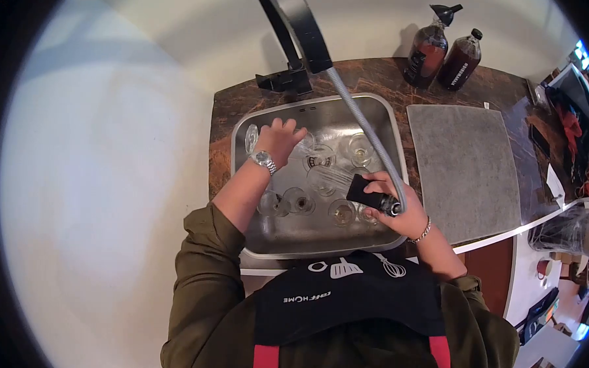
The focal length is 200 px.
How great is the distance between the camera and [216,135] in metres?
0.607

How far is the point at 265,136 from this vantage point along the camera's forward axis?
404 millimetres

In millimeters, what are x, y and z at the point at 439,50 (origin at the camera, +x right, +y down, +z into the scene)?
(334, -327, 303)

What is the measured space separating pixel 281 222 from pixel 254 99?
41.7 centimetres

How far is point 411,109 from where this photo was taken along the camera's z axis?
0.457m

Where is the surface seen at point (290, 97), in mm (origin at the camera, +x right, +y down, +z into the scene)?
(-14, -258, 562)

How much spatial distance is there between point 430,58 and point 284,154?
436 millimetres

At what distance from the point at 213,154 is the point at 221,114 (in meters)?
0.142

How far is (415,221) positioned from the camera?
278 millimetres

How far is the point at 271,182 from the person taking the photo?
2.244 ft

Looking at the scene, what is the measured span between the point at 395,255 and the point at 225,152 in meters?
0.561

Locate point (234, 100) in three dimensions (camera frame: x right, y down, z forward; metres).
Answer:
(-0.201, -0.277, 0.610)

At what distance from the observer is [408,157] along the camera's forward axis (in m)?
0.453

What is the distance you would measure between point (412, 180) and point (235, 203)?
16.16 inches

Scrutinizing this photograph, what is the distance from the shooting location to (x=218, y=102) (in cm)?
63.4

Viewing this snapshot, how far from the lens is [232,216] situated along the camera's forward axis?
0.319 metres

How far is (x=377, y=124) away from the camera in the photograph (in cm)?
56.9

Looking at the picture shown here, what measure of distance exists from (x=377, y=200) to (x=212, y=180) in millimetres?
484
